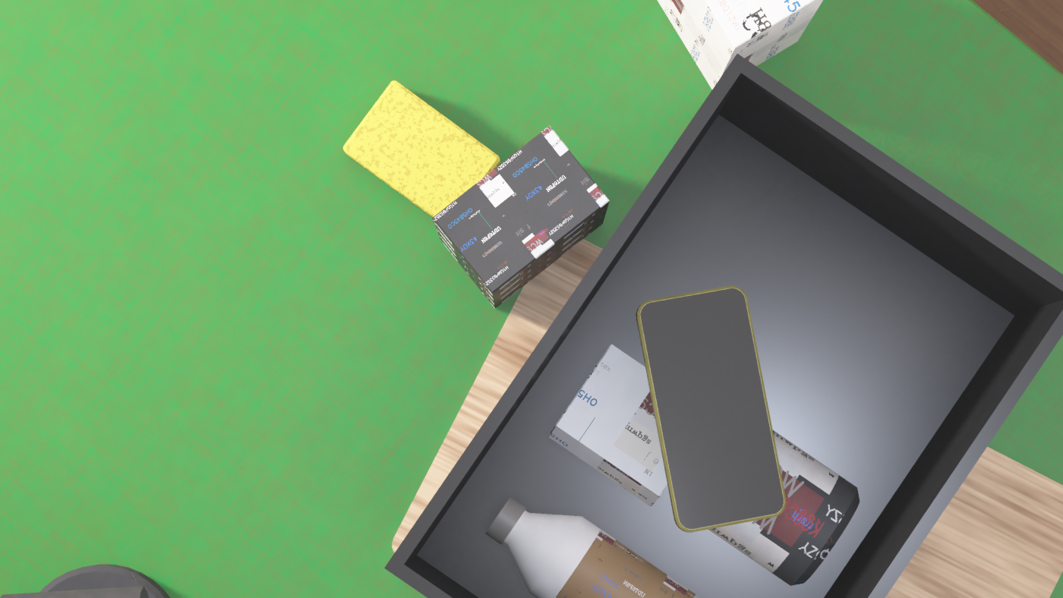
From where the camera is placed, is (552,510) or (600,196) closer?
(600,196)

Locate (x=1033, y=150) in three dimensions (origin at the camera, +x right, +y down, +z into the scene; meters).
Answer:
(0.342, -0.101, 2.094)

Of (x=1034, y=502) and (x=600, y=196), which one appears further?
(x=1034, y=502)

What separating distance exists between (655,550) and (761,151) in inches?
11.05

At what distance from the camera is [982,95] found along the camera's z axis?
2.10 metres

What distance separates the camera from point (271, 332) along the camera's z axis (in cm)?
208.6

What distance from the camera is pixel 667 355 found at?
1.99 m

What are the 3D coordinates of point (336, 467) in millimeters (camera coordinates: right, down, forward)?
(-132, 114, 2081)

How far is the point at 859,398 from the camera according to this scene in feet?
6.83

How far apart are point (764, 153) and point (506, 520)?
1.009 ft

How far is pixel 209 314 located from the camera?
6.845ft

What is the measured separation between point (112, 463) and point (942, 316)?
1.875 ft

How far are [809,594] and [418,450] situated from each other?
0.924 ft

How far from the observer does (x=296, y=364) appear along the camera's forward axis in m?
2.08

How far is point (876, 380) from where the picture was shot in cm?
208.1

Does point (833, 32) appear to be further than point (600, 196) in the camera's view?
Yes

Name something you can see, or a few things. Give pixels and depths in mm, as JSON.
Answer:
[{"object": "phone", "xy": [711, 408], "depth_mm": 1991}, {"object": "box", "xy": [522, 217], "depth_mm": 1914}]

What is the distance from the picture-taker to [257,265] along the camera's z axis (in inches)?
82.22
